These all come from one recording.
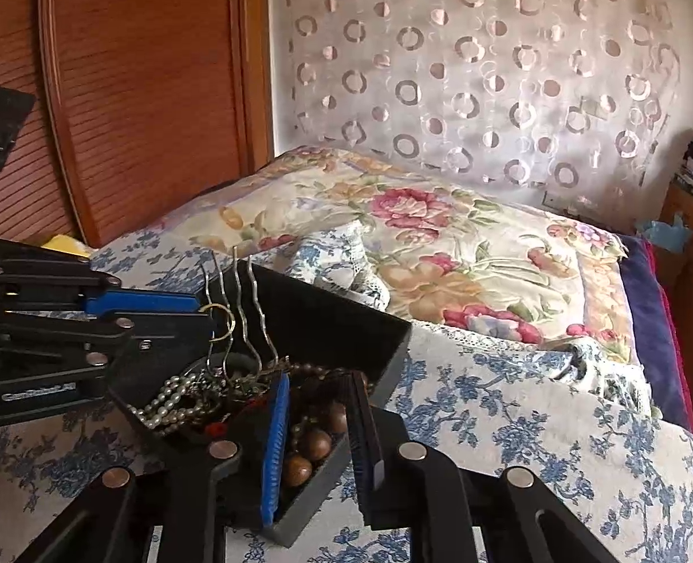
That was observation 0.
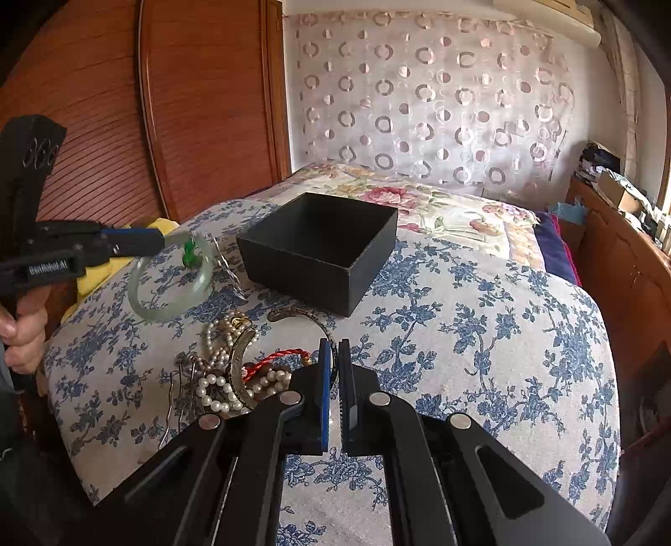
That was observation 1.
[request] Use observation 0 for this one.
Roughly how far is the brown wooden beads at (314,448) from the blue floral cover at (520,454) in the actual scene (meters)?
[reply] Around 0.138 meters, point to point.
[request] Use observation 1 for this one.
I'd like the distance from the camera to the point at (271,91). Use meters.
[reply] Approximately 1.071 meters.
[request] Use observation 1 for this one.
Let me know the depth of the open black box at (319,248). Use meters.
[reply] Estimated at 0.323 meters.
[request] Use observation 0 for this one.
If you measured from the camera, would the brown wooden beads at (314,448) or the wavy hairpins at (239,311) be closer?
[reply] I'd say the brown wooden beads.
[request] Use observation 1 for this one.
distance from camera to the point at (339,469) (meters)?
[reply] Its depth is about 0.134 meters.
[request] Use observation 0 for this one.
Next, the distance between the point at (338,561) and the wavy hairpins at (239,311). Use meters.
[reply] Roughly 0.157 meters.
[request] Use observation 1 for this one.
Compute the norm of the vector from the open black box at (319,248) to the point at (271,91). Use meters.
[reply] About 1.270 meters.
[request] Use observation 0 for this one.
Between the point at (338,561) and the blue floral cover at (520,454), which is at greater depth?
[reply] The blue floral cover at (520,454) is the farther one.
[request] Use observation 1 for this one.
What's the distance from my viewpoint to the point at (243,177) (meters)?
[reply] Roughly 1.166 meters.
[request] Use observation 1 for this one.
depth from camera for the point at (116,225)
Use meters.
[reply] It's about 0.656 meters away.
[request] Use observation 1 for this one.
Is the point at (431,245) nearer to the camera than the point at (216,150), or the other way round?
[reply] The point at (431,245) is in front.
